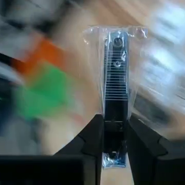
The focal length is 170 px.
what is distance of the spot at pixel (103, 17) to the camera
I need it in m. Around 0.437 meters
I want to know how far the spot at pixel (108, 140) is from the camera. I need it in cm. Around 10.0 centimeters
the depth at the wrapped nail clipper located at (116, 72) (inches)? Around 3.7 inches
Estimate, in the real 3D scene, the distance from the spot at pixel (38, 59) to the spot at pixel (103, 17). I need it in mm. Around 247 millimeters
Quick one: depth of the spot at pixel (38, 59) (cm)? Around 54.4 centimeters
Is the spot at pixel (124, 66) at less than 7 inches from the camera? Yes
